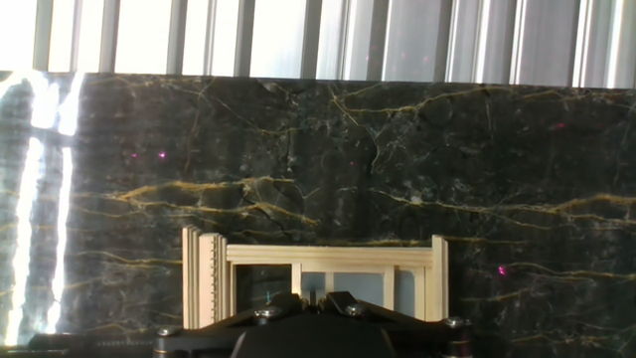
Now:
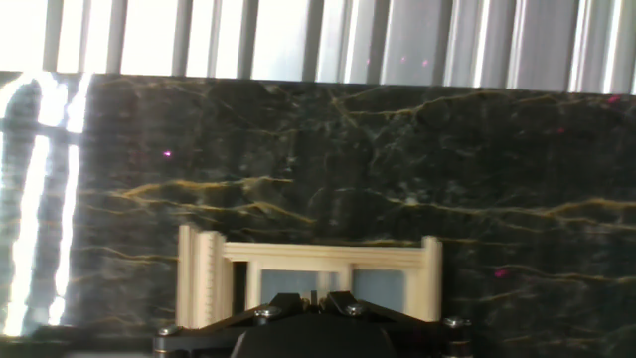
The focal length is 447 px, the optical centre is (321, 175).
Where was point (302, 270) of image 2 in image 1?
[307, 272]
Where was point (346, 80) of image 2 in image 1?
[346, 77]
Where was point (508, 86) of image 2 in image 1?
[511, 81]
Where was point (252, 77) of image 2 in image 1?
[250, 74]
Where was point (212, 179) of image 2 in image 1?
[210, 180]
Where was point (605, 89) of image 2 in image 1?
[609, 84]
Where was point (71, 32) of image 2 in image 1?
[63, 31]
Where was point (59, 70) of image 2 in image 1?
[50, 69]
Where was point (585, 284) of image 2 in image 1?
[595, 282]
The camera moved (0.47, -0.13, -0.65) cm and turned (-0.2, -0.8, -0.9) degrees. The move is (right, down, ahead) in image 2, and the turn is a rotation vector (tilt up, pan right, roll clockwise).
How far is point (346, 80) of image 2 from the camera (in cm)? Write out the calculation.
In image 1: (346, 77)
Lens distortion: small
With the camera's turn undone = (346, 77) rotated by (0.2, 0.8, 0.9) degrees = (354, 76)
Disparity in x = 354 − 346 = 8 px, too small to triangulate
Depth by eye ≈ 27.6 cm
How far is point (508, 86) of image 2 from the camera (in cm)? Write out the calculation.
In image 1: (511, 81)
Lens distortion: small
With the camera's turn undone = (511, 81) rotated by (0.2, 0.8, 0.9) degrees = (520, 82)
Disparity in x = 520 − 508 = 12 px
Pixels from centre = 520 − 321 = 199 px
Depth = (focal length × move right − pixels from centre × move ahead) / disparity = (447 × 0.47 − 199 × (-0.65)) / 12 = (210.09 − (-129.35)) / 12 = 339.44 / 12 = 28.3 cm
